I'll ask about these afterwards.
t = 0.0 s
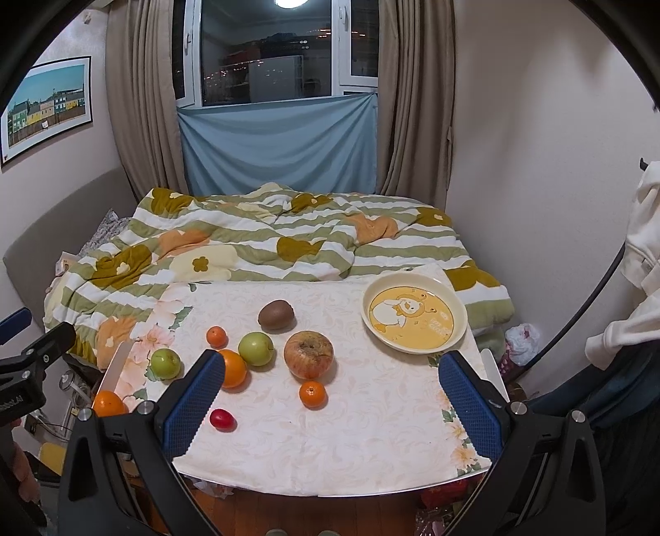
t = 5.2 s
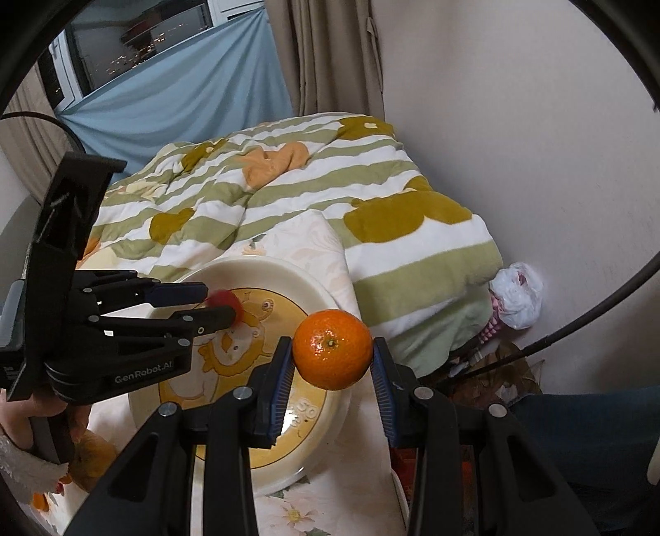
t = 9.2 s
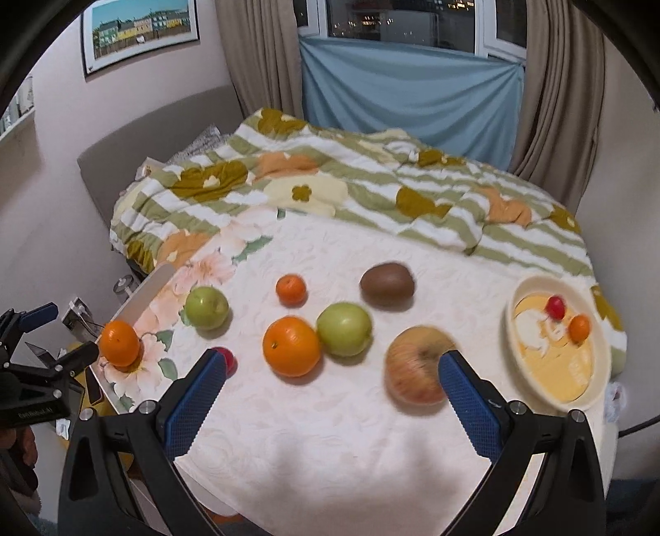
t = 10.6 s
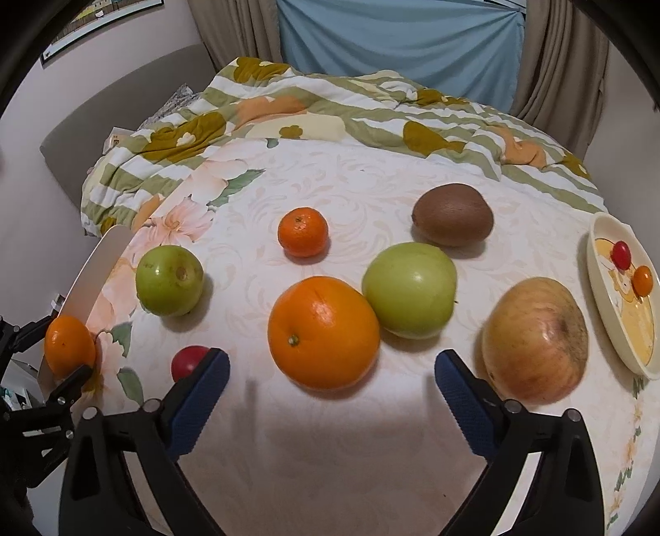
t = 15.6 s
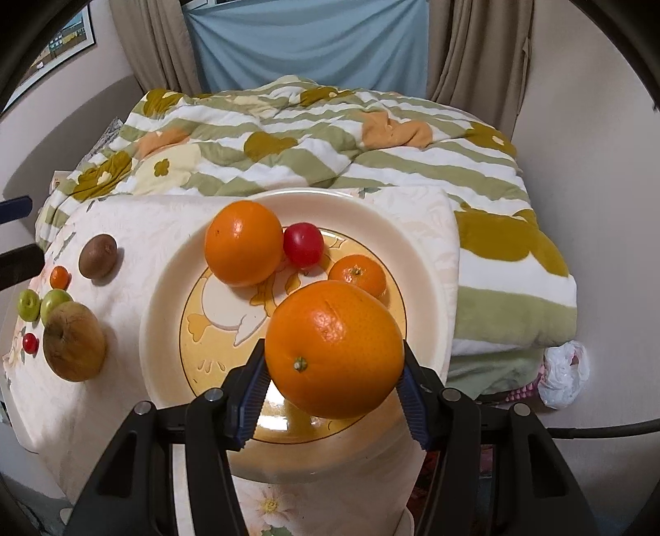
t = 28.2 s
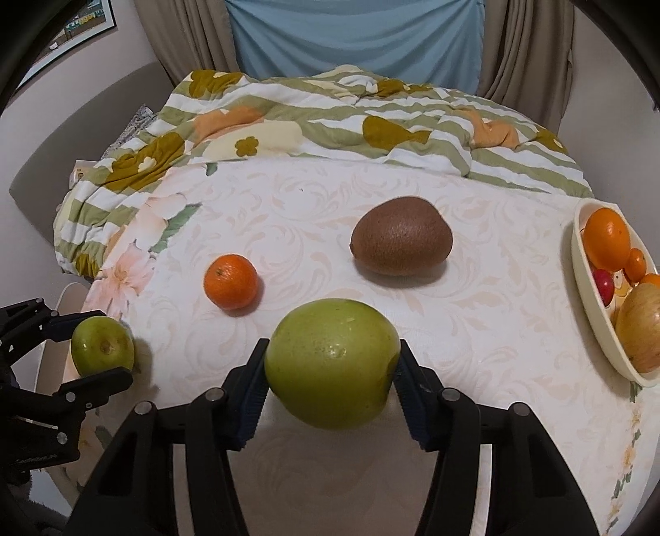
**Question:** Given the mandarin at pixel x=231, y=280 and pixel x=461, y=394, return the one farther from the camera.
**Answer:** The mandarin at pixel x=231, y=280

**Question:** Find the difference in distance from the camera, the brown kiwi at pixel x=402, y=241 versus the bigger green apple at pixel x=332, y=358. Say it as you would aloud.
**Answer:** Six centimetres

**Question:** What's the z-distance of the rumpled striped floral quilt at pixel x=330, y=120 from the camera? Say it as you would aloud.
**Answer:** Fifty-nine centimetres

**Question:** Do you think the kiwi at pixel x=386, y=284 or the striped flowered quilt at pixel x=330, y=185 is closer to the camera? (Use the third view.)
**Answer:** The kiwi

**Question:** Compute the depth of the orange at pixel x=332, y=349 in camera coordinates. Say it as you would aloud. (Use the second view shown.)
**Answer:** Ten centimetres

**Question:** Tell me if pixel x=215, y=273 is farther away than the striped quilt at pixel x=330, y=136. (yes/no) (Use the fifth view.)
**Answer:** No

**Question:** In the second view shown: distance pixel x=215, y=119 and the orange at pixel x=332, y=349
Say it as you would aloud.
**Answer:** One hundred forty-four centimetres

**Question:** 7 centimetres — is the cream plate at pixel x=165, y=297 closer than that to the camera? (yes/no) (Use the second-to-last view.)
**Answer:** No

